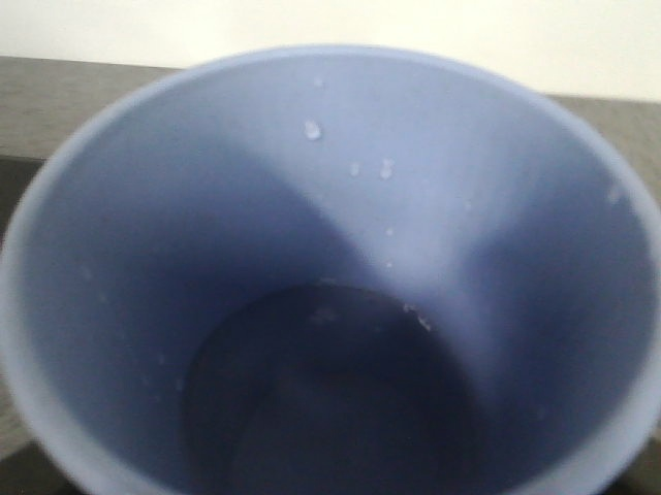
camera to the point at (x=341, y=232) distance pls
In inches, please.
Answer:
~4.7 inches
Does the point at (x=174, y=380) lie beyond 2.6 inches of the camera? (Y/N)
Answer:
Y
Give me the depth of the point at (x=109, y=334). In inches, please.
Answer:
~3.6 inches
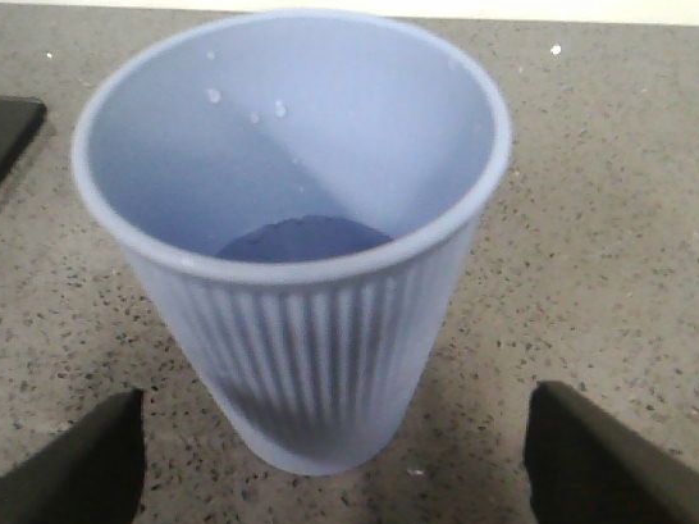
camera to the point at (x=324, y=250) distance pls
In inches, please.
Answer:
~6.8 inches
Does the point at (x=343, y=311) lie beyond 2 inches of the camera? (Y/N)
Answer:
Y
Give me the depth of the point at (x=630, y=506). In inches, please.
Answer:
~3.0 inches
